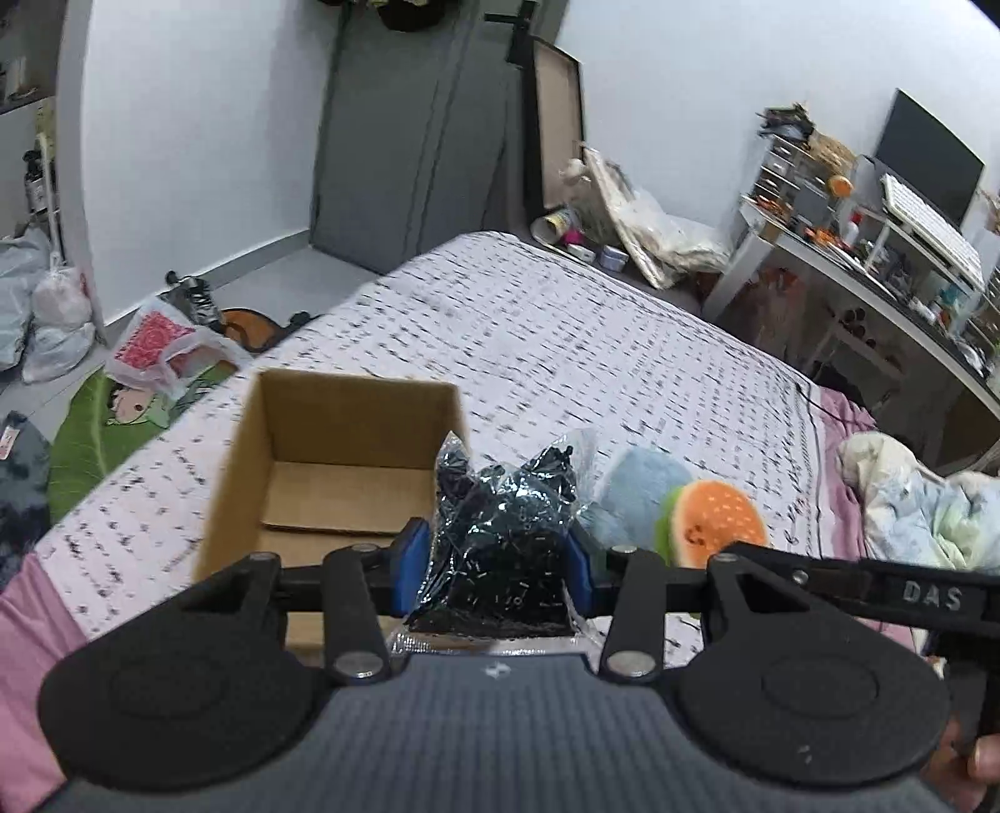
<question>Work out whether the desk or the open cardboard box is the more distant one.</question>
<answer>the desk</answer>
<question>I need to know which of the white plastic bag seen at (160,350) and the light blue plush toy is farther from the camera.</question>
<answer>the white plastic bag</answer>
